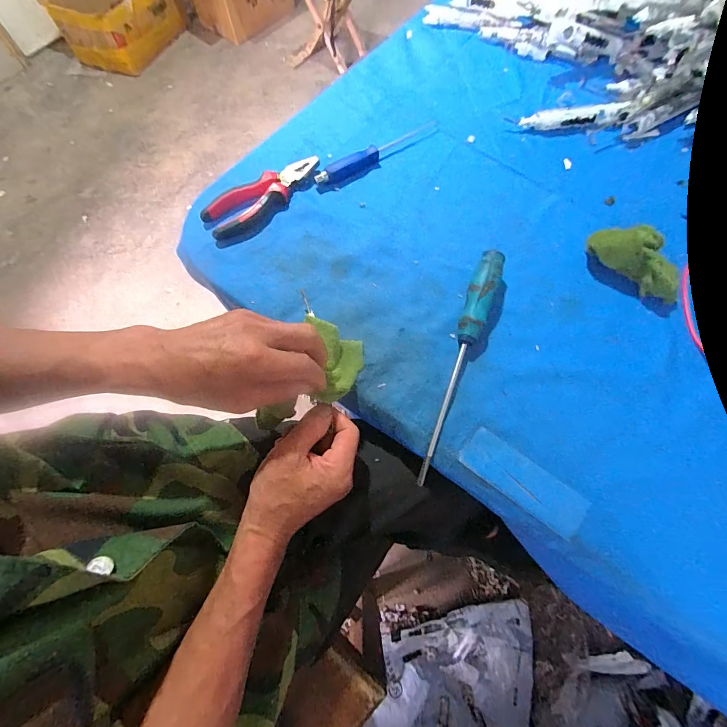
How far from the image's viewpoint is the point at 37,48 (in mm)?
1543

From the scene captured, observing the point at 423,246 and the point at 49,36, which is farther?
the point at 49,36

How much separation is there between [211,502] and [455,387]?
25.7 centimetres

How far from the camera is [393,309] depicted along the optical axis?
0.392 m

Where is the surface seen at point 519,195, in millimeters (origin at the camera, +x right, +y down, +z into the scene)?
(198, -212, 451)

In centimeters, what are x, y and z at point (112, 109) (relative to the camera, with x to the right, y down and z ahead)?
(-101.5, -102.7, 144.3)

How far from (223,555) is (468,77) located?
0.697 meters

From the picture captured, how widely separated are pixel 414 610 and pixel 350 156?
924mm

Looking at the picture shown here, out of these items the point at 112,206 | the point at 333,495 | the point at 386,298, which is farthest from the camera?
the point at 112,206

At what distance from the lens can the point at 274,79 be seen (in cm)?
157.9

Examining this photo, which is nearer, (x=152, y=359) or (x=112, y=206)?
(x=152, y=359)

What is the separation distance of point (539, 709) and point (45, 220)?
1.969 m

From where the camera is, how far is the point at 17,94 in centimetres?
145.0

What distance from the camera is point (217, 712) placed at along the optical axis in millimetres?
247

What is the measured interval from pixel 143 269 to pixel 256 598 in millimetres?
1185

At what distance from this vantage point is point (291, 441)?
1.030 ft

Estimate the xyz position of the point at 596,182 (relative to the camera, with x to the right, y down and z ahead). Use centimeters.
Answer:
(30.1, -23.4, 46.0)

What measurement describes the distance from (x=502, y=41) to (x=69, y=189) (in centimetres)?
148.7

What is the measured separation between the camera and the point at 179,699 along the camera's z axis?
0.802 feet

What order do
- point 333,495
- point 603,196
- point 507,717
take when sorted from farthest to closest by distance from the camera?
1. point 507,717
2. point 603,196
3. point 333,495

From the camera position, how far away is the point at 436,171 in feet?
1.532

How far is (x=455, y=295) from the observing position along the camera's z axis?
0.397 m

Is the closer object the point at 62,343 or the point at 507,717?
the point at 62,343
